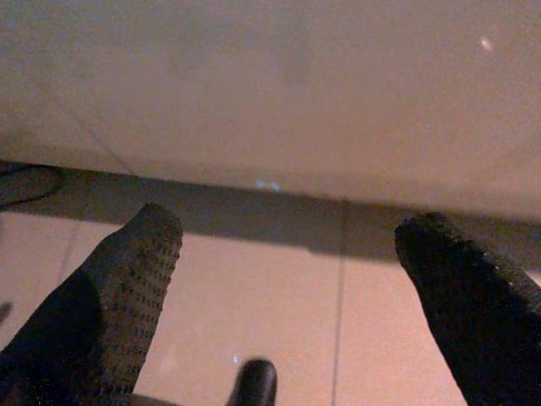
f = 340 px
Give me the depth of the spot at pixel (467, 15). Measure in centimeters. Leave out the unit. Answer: 23.6
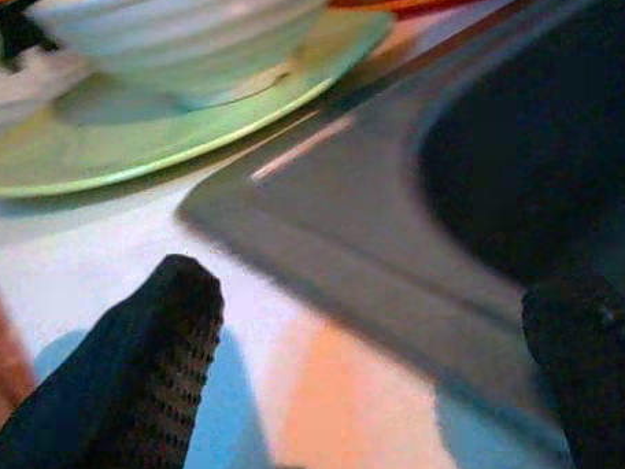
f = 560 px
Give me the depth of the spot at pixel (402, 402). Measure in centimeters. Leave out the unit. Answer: 10.8
